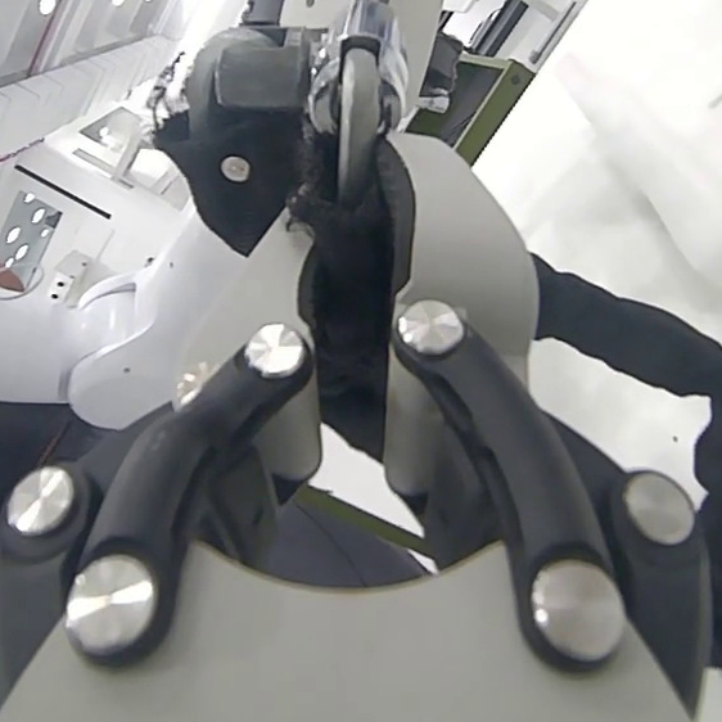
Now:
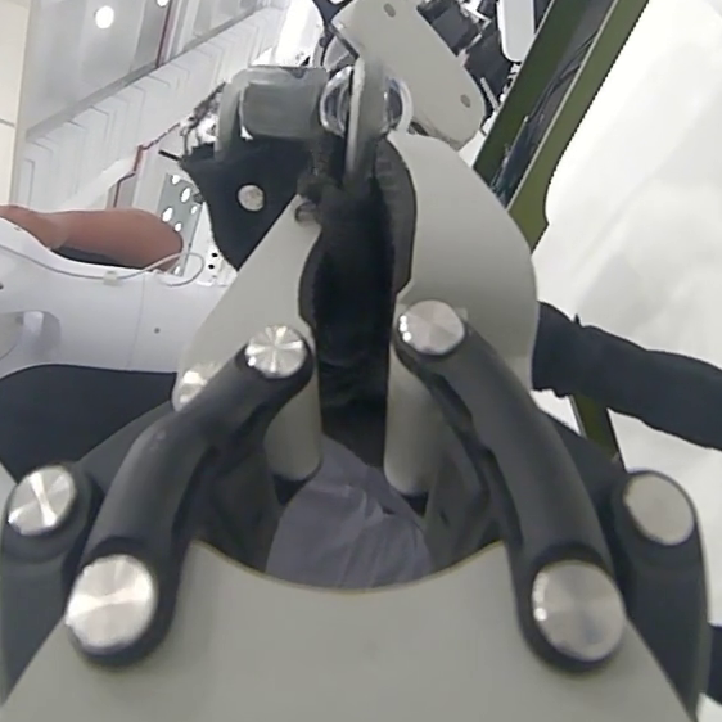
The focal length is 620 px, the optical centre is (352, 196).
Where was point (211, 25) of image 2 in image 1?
[95, 43]
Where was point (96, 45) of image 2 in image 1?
out of view
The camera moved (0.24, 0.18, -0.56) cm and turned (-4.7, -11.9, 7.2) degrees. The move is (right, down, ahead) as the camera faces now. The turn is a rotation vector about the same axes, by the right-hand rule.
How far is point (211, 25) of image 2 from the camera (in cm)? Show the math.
Match in image 1: (95, 43)
Lens distortion: small
With the camera's turn undone = (95, 43) rotated by (4.7, 11.9, -7.2) degrees = (213, 24)
Parallax in x = 213 − 211 = 2 px, too small to triangulate
Depth by eye ≈ 637.2 cm
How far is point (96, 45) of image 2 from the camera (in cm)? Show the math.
Match in image 1: out of view, so can't triangulate
Depth by eye ≈ 565.8 cm
